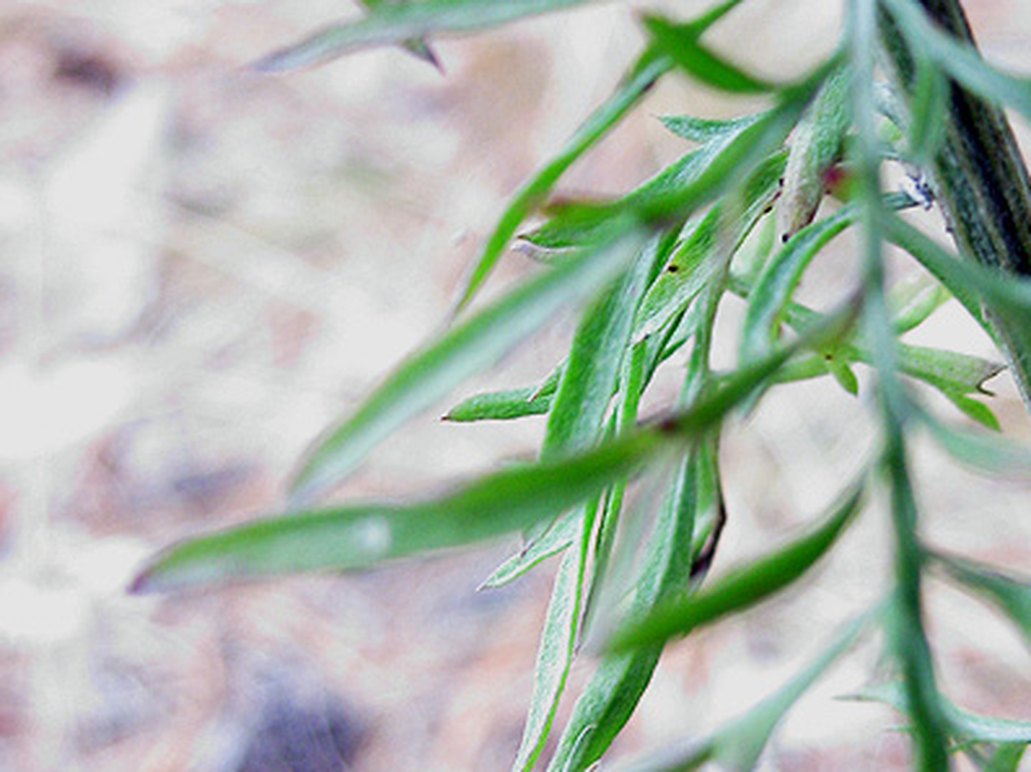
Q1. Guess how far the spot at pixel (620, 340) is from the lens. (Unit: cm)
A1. 15.8 cm.

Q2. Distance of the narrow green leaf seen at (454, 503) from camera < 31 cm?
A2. Yes.

